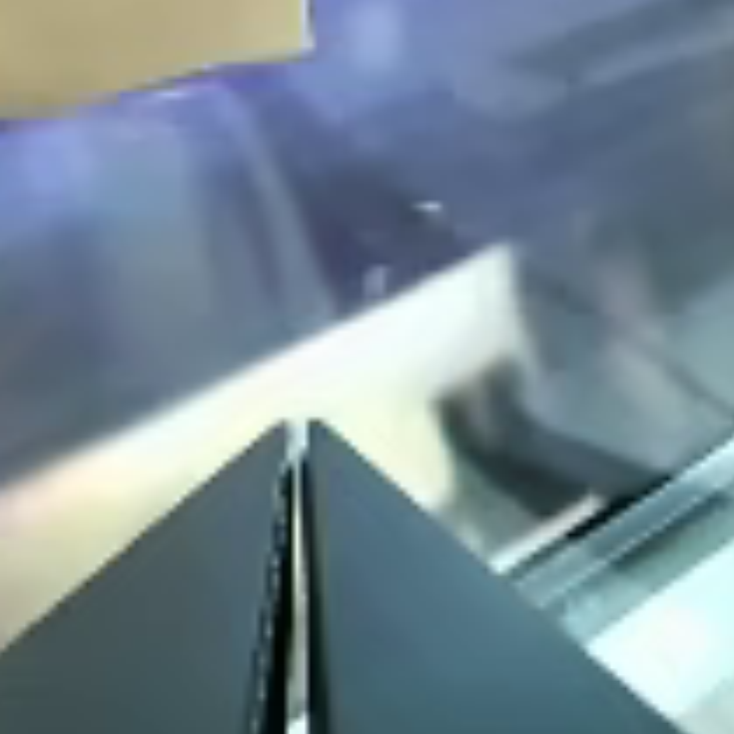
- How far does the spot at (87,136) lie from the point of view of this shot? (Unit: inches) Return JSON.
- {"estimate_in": 19.0}
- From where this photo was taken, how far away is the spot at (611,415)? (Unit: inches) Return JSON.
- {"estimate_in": 24.1}
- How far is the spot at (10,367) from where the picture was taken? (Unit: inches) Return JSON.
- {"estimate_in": 18.4}
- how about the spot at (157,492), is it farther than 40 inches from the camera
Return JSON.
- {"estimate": false}
